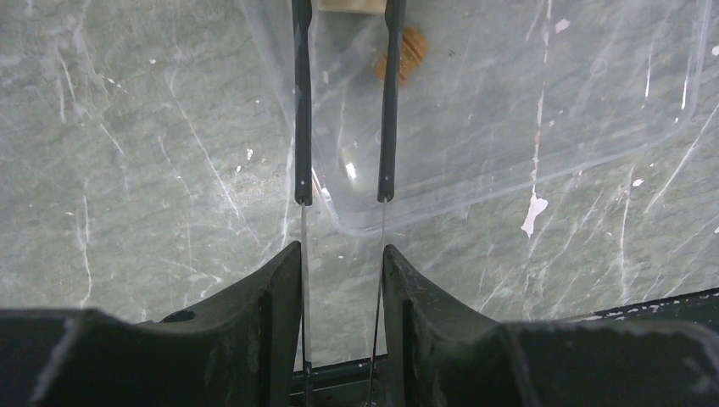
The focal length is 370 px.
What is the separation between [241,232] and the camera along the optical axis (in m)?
0.26

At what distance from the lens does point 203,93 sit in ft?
0.70

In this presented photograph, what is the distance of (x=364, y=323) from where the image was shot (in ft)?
1.03

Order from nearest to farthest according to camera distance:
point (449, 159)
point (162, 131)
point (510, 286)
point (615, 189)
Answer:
1. point (162, 131)
2. point (449, 159)
3. point (615, 189)
4. point (510, 286)

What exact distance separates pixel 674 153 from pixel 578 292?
134mm

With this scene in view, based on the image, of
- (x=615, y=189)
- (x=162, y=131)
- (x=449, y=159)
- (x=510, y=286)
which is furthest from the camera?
(x=510, y=286)

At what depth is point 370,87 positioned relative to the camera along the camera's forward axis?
0.727ft

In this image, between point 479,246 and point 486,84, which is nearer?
point 486,84

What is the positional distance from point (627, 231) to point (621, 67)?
138mm

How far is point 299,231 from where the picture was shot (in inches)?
10.39

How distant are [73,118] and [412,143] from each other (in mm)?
204

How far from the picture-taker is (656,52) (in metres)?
0.23

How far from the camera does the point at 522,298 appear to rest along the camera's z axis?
1.055 ft

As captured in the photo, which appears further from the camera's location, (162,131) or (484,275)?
(484,275)

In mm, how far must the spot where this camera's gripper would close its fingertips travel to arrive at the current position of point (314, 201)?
111

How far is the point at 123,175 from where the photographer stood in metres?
0.23

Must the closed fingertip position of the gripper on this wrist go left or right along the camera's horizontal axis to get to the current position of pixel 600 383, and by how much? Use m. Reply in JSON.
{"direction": "right", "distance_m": 0.027}

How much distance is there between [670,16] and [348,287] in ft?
0.91

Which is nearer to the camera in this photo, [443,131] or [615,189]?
[443,131]

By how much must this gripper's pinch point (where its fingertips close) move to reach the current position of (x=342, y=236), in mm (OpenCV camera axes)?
(-6, 5, 120)

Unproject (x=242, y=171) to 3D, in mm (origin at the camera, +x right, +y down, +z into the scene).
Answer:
(-75, -22, 237)

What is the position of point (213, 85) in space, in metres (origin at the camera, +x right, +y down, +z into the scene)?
(-0.084, -0.070, 0.211)

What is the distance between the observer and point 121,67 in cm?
20.1

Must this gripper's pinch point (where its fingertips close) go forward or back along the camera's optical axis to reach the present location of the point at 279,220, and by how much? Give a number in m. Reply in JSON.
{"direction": "forward", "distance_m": 0.108}

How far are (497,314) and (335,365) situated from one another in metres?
0.15

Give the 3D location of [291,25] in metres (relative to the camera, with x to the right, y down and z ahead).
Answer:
(-0.037, -0.100, 0.201)

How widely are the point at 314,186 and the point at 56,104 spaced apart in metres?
0.15
